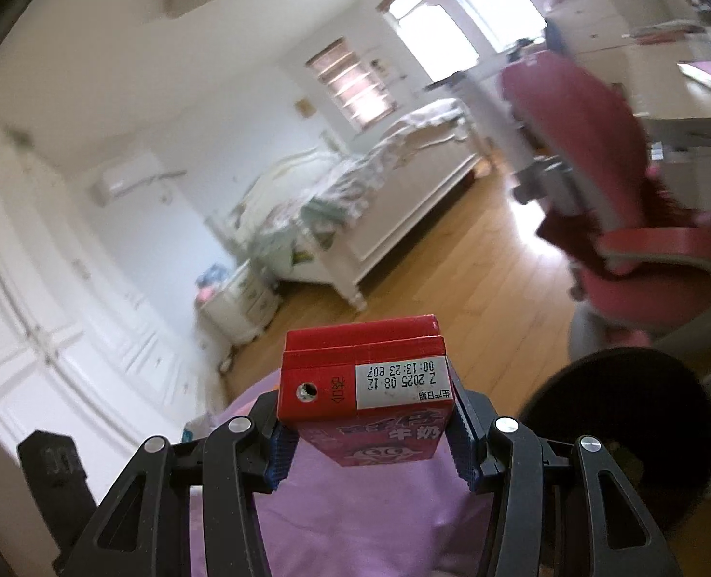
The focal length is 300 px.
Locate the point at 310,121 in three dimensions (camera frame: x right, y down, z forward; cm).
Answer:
(-65.4, -235.7, 370.7)

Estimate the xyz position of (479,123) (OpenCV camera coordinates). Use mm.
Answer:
(265, -362, 535)

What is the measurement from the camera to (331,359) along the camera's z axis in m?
0.088

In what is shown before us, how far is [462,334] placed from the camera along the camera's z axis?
1156 mm

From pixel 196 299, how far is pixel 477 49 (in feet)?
13.130

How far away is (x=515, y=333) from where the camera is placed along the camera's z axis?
3.192ft

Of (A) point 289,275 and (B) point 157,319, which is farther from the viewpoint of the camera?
(A) point 289,275

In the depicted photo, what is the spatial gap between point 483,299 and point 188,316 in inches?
102.19

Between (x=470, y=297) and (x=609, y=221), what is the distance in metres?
1.028

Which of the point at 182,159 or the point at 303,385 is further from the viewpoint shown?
the point at 182,159

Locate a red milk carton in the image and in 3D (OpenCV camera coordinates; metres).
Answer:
(367, 390), at (0.003, 0.028, 0.080)

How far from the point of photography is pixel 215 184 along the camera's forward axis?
3.235 metres

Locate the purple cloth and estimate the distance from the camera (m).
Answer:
(358,530), 0.215 m

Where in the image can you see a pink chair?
(633,226)

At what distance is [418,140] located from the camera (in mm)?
1973

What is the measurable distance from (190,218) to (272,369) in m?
2.188

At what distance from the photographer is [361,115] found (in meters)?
3.761

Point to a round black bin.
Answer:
(623, 419)

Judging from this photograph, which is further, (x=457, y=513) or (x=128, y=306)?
(x=128, y=306)

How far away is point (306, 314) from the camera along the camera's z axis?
238.6cm

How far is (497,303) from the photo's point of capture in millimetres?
1155
